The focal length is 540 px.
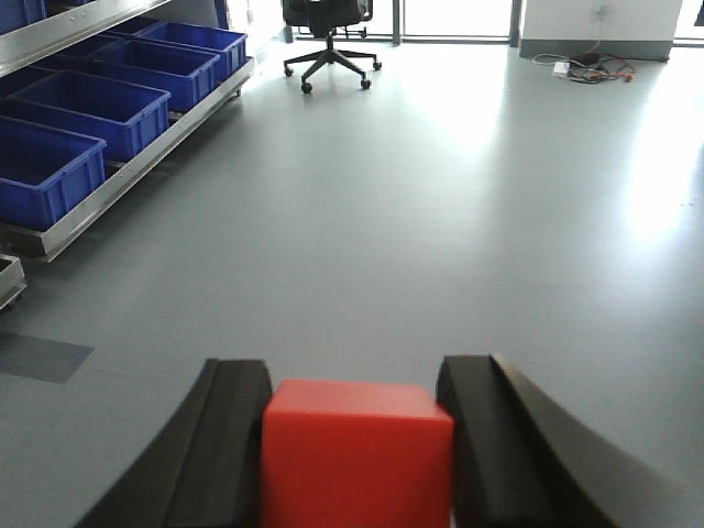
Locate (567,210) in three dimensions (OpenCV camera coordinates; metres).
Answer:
(0.796, -0.132, 2.035)

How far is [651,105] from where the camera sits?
9.309ft

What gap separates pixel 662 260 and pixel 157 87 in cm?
207.0

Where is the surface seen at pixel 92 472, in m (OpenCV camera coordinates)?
(-0.578, 0.504, 1.217)

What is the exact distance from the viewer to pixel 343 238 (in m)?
1.94

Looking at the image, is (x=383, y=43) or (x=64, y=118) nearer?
(x=64, y=118)

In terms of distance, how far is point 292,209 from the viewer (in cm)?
212.1

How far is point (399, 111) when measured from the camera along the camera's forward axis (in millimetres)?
2923

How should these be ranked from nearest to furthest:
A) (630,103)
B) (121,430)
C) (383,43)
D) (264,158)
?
(121,430) < (264,158) < (630,103) < (383,43)

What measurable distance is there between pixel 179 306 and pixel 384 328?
2.075 ft

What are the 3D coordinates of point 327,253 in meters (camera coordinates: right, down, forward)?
(-0.089, 0.026, 1.865)

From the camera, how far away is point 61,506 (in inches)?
45.38

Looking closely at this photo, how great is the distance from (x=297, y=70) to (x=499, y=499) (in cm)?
369.0

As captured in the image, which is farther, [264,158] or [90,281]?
[264,158]

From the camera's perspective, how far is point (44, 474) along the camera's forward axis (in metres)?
1.22

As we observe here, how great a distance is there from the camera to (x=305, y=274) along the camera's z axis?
1778 millimetres

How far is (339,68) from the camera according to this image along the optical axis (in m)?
3.57

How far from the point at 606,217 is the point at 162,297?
1565 mm

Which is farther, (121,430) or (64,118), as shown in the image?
(64,118)

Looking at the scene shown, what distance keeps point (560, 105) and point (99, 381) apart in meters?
2.53

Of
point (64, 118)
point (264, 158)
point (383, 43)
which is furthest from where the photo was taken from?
point (383, 43)

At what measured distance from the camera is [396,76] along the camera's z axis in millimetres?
3402

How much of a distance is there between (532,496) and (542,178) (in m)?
2.31
